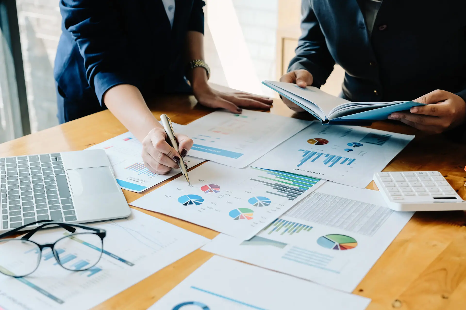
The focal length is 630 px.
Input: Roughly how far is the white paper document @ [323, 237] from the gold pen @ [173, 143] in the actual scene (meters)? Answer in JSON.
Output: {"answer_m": 0.285}
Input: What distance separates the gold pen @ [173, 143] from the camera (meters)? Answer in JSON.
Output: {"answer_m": 0.943}
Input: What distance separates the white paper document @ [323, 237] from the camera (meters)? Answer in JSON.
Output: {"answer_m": 0.781}
